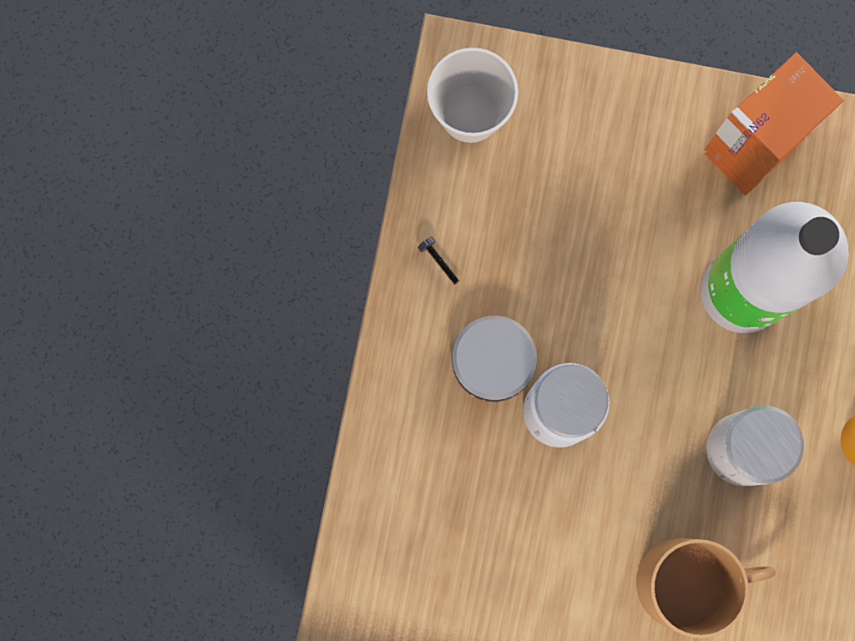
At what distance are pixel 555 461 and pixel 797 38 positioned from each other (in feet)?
4.08

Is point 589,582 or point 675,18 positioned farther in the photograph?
point 675,18

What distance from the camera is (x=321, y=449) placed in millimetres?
2399

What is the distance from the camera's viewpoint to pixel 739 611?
139.8 centimetres

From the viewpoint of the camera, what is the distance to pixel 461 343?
59.02 inches

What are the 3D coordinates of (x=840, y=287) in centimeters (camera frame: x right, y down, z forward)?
(42.5, -3.4, 154.1)

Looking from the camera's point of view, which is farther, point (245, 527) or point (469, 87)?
point (245, 527)

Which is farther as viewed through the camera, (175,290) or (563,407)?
(175,290)

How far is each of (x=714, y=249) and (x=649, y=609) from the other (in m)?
0.38

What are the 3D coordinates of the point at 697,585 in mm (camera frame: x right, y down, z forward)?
(271, 265, 1498)

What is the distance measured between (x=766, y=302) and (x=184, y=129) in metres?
1.36

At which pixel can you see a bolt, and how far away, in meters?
[437, 258], 1.534 meters

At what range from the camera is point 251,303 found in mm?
2430

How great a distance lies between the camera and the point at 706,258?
1545 millimetres

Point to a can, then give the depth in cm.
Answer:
[493, 358], 149.7 cm

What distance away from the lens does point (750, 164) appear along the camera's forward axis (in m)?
1.47

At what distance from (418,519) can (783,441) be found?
36.9cm

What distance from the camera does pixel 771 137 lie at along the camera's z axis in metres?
1.40

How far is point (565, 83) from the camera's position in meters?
1.57
